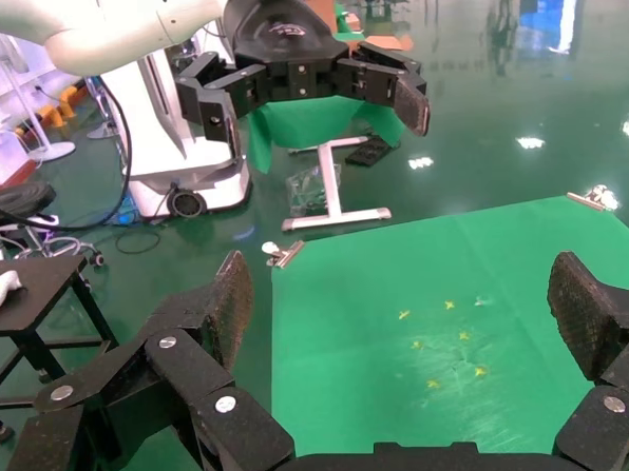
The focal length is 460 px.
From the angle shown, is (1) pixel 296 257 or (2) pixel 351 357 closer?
(2) pixel 351 357

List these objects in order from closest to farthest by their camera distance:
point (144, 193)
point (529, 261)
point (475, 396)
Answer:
point (475, 396)
point (529, 261)
point (144, 193)

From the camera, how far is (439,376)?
1.722 ft

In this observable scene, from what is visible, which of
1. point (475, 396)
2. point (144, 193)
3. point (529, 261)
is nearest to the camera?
point (475, 396)

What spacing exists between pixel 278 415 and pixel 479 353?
24.9cm

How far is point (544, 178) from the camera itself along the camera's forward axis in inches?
35.21

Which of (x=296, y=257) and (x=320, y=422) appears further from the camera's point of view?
(x=296, y=257)

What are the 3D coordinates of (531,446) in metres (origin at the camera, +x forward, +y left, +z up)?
(0.440, -0.219, -0.214)

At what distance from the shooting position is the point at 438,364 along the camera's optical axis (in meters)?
0.540

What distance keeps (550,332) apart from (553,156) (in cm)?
56.2

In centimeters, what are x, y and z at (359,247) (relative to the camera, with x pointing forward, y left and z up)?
(75.7, -7.5, -1.9)

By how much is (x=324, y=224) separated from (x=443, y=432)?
44.6 cm

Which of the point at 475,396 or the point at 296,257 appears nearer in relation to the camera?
the point at 475,396

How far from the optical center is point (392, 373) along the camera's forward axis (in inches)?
21.20

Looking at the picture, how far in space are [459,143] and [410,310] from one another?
591mm

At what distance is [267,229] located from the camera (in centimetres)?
85.2

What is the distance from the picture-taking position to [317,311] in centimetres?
64.5

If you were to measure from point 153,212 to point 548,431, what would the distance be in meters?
0.787

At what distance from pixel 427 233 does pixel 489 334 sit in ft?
0.796

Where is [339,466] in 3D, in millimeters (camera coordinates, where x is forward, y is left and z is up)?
(67, -4, -34)

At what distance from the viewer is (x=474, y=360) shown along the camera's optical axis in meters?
0.536

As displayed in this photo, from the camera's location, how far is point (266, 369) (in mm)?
570

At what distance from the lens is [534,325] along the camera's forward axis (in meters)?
0.567
